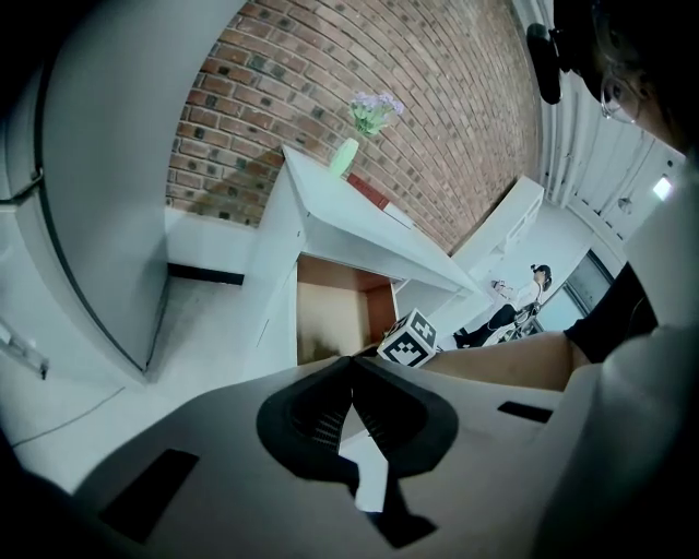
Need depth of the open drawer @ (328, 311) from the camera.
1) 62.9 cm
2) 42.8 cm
2
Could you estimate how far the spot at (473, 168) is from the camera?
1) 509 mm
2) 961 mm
2
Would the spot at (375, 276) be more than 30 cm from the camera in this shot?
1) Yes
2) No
1
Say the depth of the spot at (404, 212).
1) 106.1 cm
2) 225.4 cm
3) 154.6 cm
1
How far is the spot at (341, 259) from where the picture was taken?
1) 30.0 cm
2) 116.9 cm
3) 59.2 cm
1
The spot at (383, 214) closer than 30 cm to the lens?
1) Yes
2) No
2
